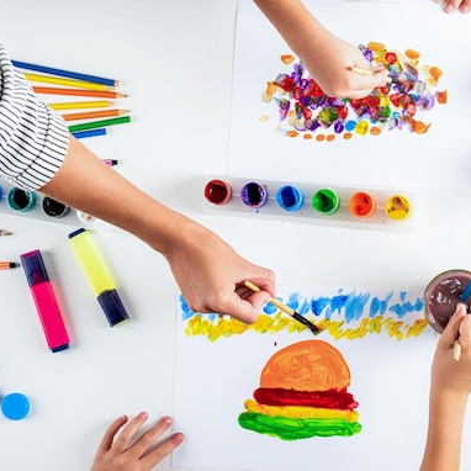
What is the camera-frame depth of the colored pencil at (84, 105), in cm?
112.9
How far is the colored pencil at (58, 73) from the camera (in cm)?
113.2
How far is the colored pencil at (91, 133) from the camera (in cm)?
112.2
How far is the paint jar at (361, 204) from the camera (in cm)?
105.1
